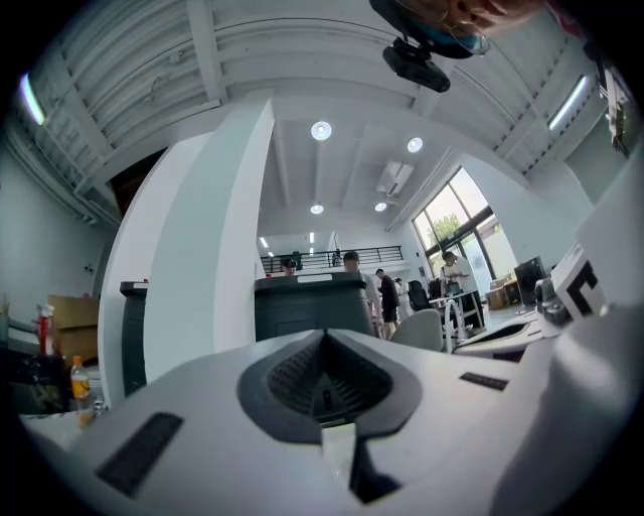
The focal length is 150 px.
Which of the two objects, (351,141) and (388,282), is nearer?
(388,282)

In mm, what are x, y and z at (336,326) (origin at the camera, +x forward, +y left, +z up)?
(545, -55, -264)

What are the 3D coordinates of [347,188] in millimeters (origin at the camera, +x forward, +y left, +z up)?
(5585, -994, 2636)

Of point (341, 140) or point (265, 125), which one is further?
point (341, 140)

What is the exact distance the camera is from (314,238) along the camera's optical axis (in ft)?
21.25

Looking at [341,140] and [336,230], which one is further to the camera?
[336,230]

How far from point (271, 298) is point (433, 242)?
6.48 meters

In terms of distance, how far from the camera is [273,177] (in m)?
5.10

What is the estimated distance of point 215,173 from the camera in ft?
1.23

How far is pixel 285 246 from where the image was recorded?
6334 mm

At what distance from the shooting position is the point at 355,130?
3611 millimetres

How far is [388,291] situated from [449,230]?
12.169ft

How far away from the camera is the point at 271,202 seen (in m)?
6.07

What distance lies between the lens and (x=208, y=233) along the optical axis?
0.981ft

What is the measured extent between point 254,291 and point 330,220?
628.1 centimetres

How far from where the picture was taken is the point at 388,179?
15.674 feet

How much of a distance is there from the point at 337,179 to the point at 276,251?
377.7 centimetres

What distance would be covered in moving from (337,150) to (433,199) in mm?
3912

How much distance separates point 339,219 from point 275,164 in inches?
134.15

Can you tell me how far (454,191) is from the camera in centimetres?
383.8

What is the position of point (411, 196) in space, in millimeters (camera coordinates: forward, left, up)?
(5003, -3331, 2272)

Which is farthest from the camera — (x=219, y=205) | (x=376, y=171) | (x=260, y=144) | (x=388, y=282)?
(x=376, y=171)

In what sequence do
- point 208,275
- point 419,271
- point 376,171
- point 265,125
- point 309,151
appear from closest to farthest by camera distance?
1. point 208,275
2. point 265,125
3. point 309,151
4. point 376,171
5. point 419,271
